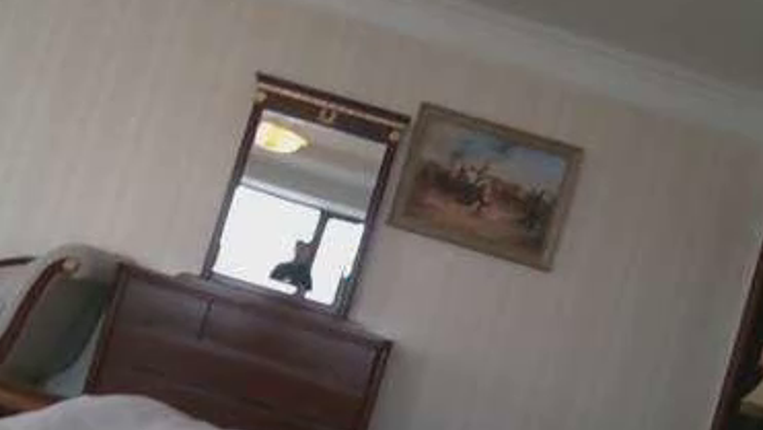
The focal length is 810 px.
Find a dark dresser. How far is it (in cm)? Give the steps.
Location: (227, 354)
Edges: (105, 323), (374, 401)
Size in the image = √((374 − 105)² + (401 − 323)²) = 280 px
Actual size ≈ 111.6 cm
Distance = focal length × actual size ÷ size in the image = 810 × 111.6 ÷ 280 = 322.8 cm
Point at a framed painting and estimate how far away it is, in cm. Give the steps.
Location: (486, 188)
Edges: (406, 163), (566, 210)
Size in the image = √((566 − 406)² + (210 − 163)²) = 167 px
Actual size ≈ 77.3 cm
Distance = focal length × actual size ÷ size in the image = 810 × 77.3 ÷ 167 = 374.9 cm
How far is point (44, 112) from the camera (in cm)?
369.7
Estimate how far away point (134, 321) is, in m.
3.236
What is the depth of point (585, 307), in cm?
376.9
